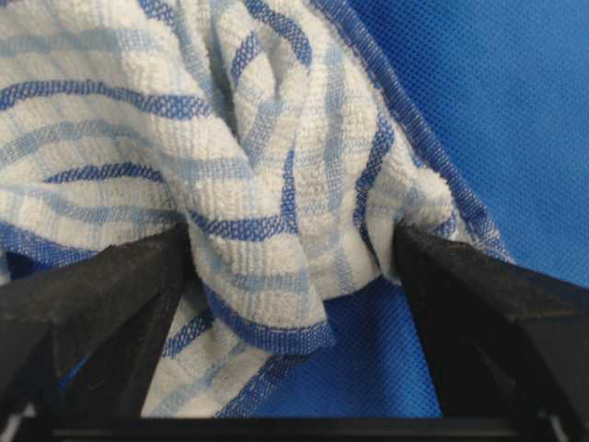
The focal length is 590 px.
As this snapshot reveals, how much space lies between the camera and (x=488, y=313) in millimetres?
100

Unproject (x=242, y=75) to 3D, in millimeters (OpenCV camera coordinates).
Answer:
(-9, -32, 131)

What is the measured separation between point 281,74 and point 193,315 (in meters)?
0.067

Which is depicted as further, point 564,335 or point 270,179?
point 270,179

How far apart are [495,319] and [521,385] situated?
1.2 cm

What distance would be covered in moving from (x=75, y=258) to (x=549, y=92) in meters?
0.136

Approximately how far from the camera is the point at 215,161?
0.392 ft

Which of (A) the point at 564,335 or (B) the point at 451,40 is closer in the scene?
(A) the point at 564,335

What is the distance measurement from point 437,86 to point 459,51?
0.011 metres

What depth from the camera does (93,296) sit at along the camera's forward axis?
105 mm

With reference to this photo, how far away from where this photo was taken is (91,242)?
0.487 feet

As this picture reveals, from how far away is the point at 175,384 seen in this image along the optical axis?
0.513 ft

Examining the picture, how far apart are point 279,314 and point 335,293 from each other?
1.19 inches

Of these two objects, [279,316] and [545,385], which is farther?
[279,316]

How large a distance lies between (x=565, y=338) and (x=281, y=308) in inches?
2.41

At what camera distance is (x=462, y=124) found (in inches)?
6.40

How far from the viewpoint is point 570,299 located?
0.323ft

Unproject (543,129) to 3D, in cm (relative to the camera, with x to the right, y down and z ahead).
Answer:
(7.3, -2.5, 16.4)

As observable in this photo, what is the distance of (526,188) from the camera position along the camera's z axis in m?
0.164

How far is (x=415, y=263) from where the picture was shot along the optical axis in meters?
0.142

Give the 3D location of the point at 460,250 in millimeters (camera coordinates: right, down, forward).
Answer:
(40, 8, 131)
